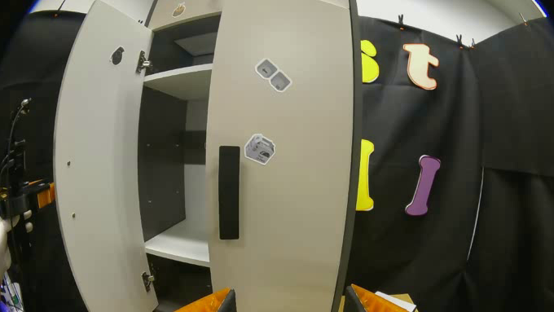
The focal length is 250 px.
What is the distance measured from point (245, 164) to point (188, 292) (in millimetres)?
530

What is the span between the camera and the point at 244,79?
43.0 centimetres

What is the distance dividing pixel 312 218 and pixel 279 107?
0.233m

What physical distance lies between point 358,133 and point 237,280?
0.398 metres

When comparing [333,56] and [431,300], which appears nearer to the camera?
[333,56]

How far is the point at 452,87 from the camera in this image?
2.917 feet

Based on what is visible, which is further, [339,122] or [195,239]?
[195,239]

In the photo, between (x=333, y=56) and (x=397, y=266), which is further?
(x=397, y=266)

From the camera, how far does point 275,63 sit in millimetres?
430

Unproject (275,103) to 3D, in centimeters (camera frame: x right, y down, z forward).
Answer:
(-0.3, -10.7, 43.0)

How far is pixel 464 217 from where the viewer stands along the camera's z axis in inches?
34.41

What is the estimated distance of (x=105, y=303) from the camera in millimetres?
336

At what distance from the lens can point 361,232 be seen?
94.9 centimetres

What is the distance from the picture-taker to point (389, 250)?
3.071 feet

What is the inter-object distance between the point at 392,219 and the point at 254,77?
863 mm

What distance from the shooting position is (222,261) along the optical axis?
1.410 feet

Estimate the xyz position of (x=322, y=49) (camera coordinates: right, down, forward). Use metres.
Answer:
(0.082, -0.241, 0.424)
